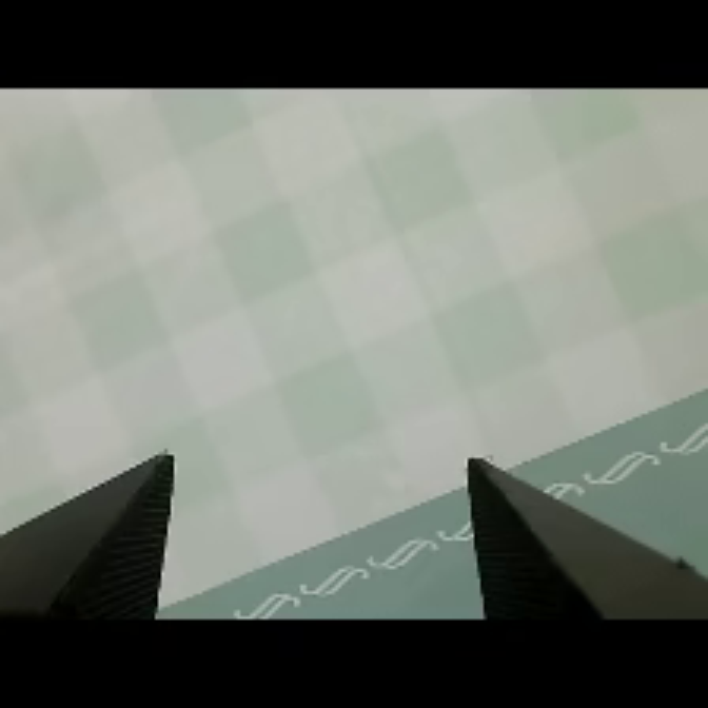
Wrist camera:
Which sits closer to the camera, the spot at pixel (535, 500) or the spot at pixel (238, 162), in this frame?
The spot at pixel (535, 500)

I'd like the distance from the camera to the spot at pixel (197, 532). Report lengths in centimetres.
36.0 centimeters

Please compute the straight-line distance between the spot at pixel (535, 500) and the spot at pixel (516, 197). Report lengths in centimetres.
25.6 centimeters

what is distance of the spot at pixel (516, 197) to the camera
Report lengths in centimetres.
33.4 centimeters

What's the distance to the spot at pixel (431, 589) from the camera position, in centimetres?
34.5 centimeters

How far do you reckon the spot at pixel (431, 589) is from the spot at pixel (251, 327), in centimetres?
14.6 centimeters

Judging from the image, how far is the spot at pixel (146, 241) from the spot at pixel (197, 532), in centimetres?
14.0 centimeters

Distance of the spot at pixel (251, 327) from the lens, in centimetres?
35.3 centimeters

